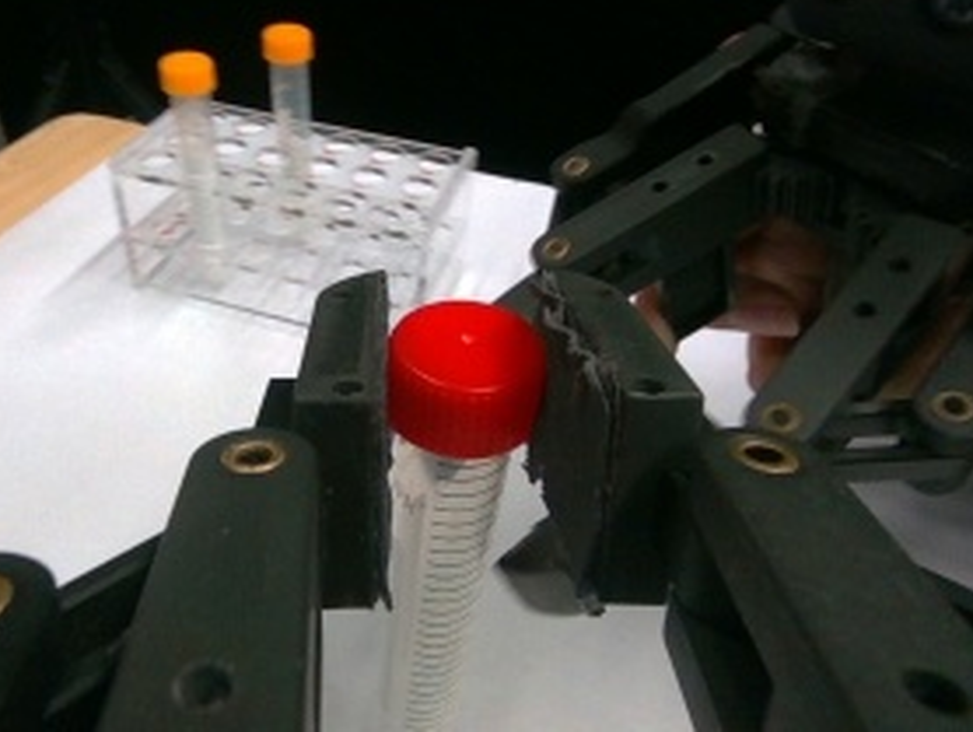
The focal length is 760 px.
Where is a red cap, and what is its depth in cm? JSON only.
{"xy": [467, 355], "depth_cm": 9.3}
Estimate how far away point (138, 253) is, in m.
0.379
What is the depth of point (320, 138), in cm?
37.5
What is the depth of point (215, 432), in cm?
31.9
